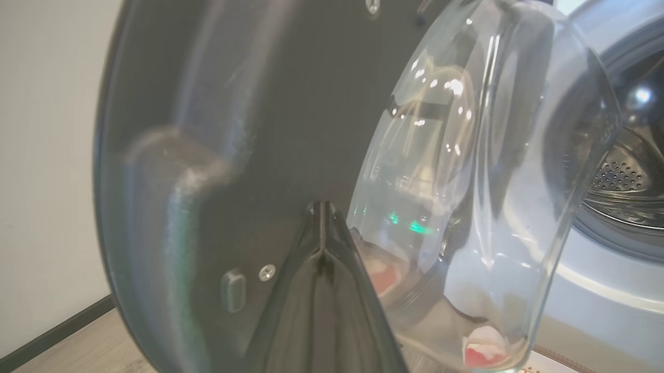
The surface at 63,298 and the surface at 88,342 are 0.132 metres apart.
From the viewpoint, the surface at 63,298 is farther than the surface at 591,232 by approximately 0.255 metres.
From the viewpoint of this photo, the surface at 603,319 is 0.396 metres away.
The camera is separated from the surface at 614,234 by 0.357 metres.
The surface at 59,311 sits 0.630 metres from the camera.
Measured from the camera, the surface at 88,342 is 0.617 metres away.
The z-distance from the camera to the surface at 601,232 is 0.366 metres.
